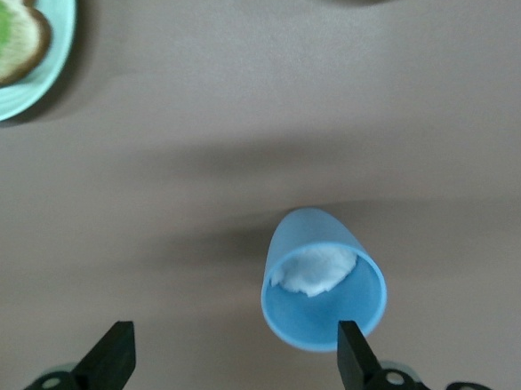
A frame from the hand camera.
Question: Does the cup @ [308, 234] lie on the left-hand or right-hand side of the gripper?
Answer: Looks like right.

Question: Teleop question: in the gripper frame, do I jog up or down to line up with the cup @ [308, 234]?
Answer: Go up.

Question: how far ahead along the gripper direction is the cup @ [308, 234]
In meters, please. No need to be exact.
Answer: About 0.08 meters along the axis.

